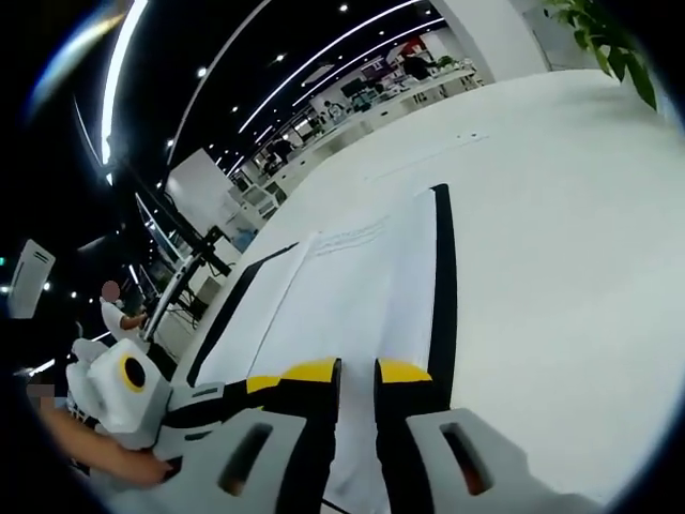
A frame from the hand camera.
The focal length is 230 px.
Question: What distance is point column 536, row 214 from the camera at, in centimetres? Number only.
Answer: 13.7

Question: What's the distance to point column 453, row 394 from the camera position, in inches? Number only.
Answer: 4.0

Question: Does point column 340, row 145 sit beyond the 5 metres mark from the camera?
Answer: nope

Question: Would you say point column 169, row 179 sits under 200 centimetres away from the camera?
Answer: nope

